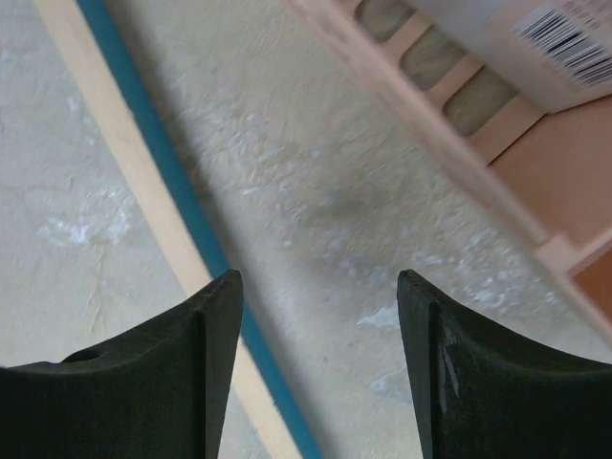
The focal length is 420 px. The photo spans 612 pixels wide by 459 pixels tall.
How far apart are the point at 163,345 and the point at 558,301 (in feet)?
0.542

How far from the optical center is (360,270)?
181 mm

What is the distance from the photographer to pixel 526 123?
153 millimetres

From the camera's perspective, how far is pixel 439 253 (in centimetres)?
17.5

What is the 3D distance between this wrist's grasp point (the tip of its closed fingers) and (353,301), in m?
0.043

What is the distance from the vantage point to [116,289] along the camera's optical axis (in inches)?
7.87

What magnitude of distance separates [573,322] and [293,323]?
0.409ft

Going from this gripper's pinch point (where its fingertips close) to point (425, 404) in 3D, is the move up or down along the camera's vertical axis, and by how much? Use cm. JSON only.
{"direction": "down", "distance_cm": 2.9}

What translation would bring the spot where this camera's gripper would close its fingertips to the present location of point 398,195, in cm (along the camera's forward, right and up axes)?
(2.1, 3.3, 3.2)

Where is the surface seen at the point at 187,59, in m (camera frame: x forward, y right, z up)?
(0.166, -0.046, 0.067)

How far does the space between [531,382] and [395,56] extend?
134 mm

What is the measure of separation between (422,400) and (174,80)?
14.8cm

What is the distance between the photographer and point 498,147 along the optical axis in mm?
157

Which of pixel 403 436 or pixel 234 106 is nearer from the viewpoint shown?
pixel 234 106

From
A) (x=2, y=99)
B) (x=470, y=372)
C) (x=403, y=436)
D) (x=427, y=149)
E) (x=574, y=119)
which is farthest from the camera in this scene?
(x=403, y=436)

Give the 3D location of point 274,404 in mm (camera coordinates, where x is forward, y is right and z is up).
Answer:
(187, -14, -79)

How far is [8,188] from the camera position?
0.631 ft

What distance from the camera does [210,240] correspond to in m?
0.182

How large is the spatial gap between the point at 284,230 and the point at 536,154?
0.101 meters

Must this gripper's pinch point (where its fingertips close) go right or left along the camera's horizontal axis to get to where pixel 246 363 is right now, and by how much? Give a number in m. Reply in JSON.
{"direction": "left", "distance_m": 0.031}

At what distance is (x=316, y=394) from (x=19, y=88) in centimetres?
18.9

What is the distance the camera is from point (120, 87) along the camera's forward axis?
0.513 ft

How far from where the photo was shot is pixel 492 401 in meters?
0.064

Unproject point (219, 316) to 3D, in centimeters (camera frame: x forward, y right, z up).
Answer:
(11.3, -2.3, -2.4)

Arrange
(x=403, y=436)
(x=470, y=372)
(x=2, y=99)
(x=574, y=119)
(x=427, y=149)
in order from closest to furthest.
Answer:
(x=470, y=372) → (x=574, y=119) → (x=427, y=149) → (x=2, y=99) → (x=403, y=436)

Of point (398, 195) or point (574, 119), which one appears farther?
point (398, 195)

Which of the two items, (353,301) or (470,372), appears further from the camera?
(353,301)
